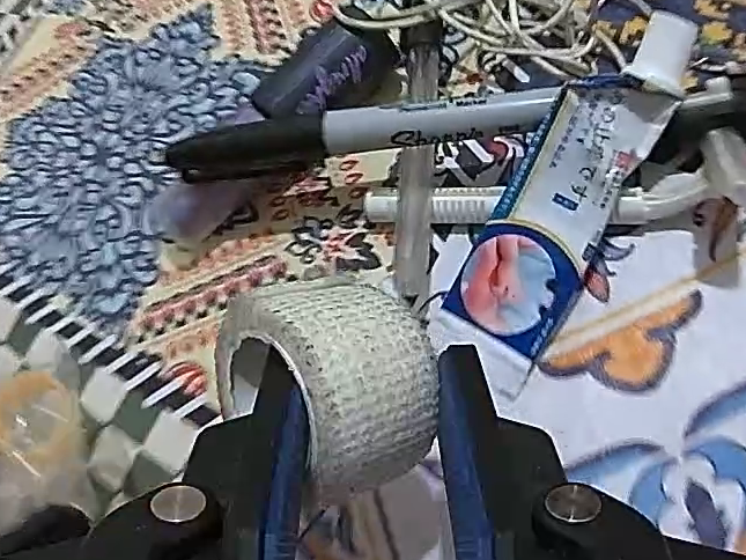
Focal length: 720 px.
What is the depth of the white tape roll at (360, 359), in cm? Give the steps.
Real span ≈ 3.7 cm
Edge pixels: (313, 281), (342, 499)
Span in pixels = √((342 − 313)² + (499 − 281)²) = 220 px
Distance = focal length × real span / span in pixels = 720 × 3.7 / 220 = 12.1 cm
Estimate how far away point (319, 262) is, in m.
0.20
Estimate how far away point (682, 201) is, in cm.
16.7
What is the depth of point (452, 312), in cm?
17.8
